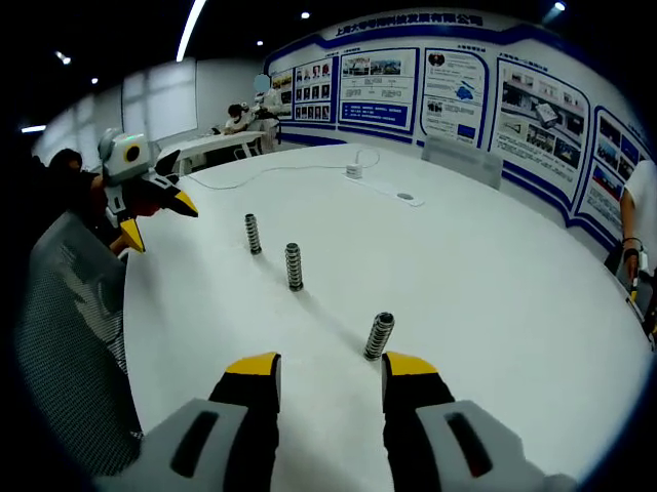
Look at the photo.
Is it the spot at pixel <354, 76> or the spot at pixel <215, 248> that's farther from the camera?
the spot at pixel <354, 76>
Which is the more faraway one, the spot at pixel <213, 250> or the spot at pixel <354, 438>?
the spot at pixel <213, 250>
If you measured straight from the spot at pixel <354, 438> to the spot at pixel <198, 100> with a ruler, what would you get?
509.2 cm
Find the difference in distance from the camera, the spot at pixel <242, 199> versus the spot at pixel <387, 317>.
30.2 cm
Tell me the distance from the viewpoint to the spot at pixel <198, 100>.
294.4 cm
What's the spatial distance between the spot at pixel <215, 248> and the spot at pixel <242, 199>?
19.0 cm
Estimate the distance that separates the spot at pixel <354, 76> and the spot at pixel <387, 317>.
300.8 cm
